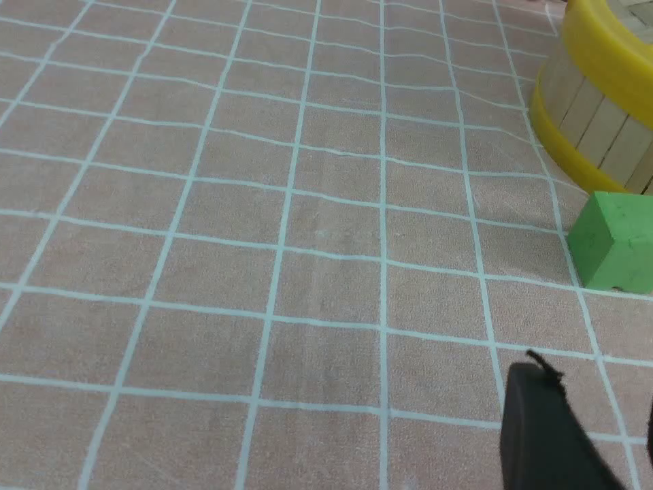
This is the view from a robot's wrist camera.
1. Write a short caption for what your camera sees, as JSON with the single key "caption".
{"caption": "A gripper above a brownish cloth with pale blue grid lines, with a green block and a yellow-rimmed container to the right"}
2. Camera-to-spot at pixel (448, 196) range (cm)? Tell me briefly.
Maybe 33.2 cm.
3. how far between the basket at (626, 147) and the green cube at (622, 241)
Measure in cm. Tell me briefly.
I'd say 7.0 cm.
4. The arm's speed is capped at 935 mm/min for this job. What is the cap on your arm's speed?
My arm's speed is capped at 935 mm/min.
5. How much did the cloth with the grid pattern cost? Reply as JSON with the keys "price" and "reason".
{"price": null, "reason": "The photo can't show what the cloth cost."}
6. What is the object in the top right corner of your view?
It's a round container with yellow bands and pale slatted sides.
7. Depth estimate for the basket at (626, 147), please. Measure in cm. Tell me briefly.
Depth: 31.3 cm.
